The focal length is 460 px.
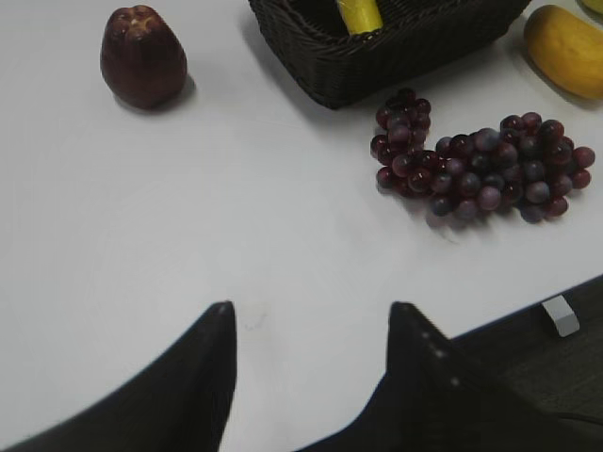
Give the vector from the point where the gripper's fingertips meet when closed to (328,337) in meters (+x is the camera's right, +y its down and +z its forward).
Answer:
(0.016, 0.057, 0.207)

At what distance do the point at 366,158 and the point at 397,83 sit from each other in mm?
94

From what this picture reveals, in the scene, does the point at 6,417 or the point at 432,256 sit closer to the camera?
the point at 6,417

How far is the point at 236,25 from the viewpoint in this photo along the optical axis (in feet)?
1.577

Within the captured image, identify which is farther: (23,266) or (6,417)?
(23,266)

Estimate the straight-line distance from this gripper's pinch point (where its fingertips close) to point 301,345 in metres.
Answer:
0.212

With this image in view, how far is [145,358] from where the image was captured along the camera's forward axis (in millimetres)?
313

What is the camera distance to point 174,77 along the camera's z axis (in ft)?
1.304

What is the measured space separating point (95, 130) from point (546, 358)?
114.1 cm

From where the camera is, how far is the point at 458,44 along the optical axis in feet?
1.382

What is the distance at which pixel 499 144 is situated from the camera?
341 mm

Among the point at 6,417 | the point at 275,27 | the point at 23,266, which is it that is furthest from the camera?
the point at 275,27

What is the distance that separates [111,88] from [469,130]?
0.319 m

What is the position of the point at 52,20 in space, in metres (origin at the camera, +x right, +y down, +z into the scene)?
(-0.253, -0.193, 0.470)

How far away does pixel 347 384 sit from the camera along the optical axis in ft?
1.025

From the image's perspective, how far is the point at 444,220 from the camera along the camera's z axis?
37.8 centimetres

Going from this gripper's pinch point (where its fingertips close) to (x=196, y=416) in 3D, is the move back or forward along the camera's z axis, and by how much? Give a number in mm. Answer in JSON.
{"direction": "back", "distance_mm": 38}

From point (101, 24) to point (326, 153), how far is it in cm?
27.0

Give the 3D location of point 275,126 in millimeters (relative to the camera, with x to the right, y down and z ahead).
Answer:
(-25, -77, 417)

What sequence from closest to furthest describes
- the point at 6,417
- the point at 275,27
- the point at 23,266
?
the point at 6,417 < the point at 23,266 < the point at 275,27

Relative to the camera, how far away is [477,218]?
0.380 meters

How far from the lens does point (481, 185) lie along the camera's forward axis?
0.347 m

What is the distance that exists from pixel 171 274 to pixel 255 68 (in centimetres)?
22.2

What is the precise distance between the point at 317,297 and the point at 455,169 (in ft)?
0.458

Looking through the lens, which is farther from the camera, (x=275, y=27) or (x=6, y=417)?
(x=275, y=27)

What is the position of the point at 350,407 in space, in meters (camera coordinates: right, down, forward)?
(0.031, 0.129, 0.306)

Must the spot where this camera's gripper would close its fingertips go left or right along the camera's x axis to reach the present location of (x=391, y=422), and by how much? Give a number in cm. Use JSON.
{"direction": "right", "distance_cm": 5.5}
